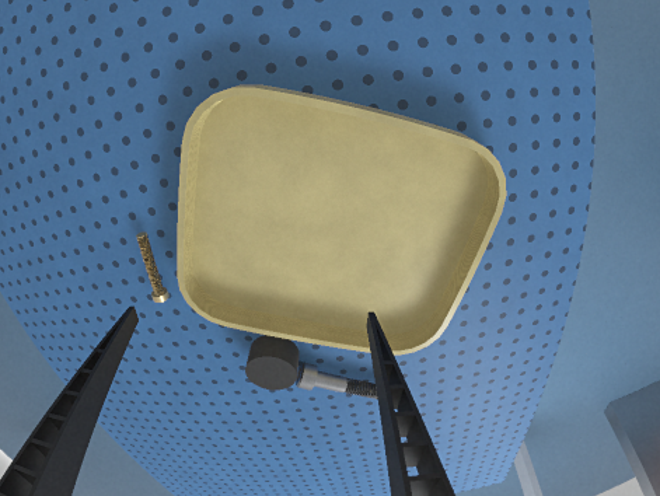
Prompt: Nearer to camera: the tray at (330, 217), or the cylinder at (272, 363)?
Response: The tray

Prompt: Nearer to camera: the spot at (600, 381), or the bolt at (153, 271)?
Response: The bolt at (153, 271)

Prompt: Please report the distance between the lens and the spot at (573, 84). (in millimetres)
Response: 254 millimetres

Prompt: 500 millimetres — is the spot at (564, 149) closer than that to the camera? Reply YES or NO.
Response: YES

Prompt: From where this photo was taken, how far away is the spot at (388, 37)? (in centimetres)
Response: 24.5 centimetres

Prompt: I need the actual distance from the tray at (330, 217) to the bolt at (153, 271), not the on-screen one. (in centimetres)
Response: 18.6 centimetres

